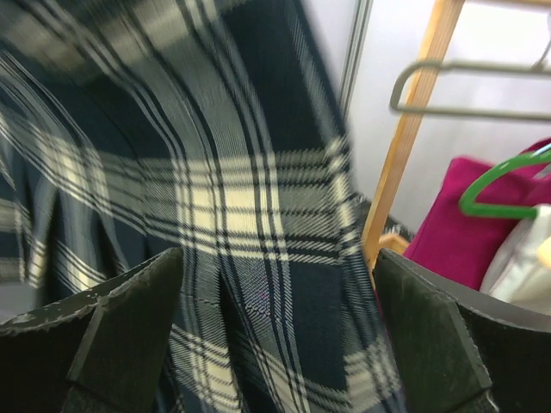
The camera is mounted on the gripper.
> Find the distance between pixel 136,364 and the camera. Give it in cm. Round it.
10
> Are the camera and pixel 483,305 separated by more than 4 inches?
No
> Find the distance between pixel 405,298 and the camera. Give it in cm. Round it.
11
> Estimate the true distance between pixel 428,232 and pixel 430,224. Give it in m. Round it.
0.01
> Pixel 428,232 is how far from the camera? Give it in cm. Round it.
37
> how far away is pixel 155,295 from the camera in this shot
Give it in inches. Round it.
5
